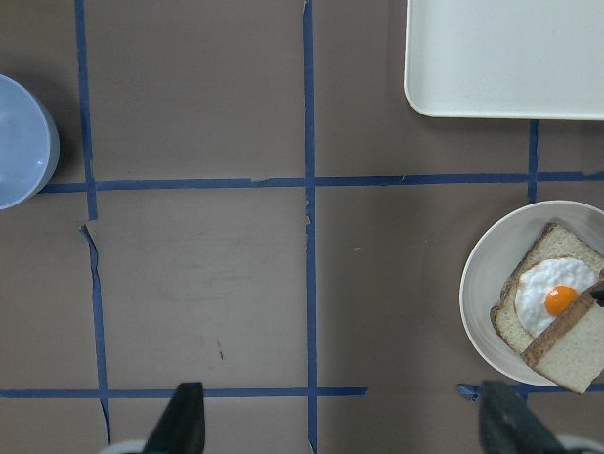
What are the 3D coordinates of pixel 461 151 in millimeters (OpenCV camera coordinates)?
(171, -81, 487)

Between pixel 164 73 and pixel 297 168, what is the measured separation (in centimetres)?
17.3

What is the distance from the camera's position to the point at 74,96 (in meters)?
0.49

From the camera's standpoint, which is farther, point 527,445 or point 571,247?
point 571,247

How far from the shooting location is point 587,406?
1.695 feet

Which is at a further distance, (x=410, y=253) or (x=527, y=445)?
(x=410, y=253)

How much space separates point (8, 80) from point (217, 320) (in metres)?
0.32

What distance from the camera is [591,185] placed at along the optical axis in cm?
48.9

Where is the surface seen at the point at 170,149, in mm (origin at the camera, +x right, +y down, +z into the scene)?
(-142, -84, 492)

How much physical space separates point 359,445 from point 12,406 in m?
0.41

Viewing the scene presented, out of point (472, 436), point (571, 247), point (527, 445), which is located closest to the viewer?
point (527, 445)

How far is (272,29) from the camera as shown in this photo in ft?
1.57

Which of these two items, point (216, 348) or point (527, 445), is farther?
point (216, 348)

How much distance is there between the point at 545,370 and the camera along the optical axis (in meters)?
0.46

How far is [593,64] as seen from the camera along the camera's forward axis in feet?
1.55

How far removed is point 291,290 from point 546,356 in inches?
10.68

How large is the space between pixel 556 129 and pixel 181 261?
1.412 feet

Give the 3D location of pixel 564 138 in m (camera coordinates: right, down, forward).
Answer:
(0.280, -0.095, 0.484)

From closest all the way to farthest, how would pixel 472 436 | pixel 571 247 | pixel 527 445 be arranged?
pixel 527 445
pixel 571 247
pixel 472 436

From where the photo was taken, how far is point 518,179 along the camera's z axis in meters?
0.49

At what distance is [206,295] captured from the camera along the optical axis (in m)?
0.51

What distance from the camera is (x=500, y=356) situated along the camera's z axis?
19.41 inches
